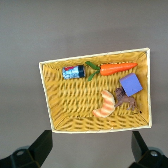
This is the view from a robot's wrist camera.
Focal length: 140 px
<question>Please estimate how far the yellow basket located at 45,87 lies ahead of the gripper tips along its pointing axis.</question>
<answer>approx. 34.5 centimetres</answer>
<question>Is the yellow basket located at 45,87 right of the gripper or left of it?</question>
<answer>left</answer>
